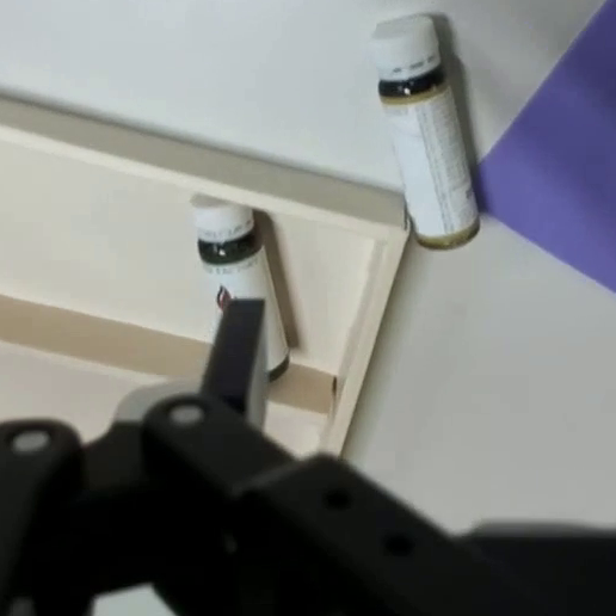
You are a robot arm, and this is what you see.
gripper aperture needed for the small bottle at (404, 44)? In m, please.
About 0.023 m.
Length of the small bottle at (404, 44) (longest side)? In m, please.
About 0.081 m.
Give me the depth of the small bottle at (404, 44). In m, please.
About 0.281 m.
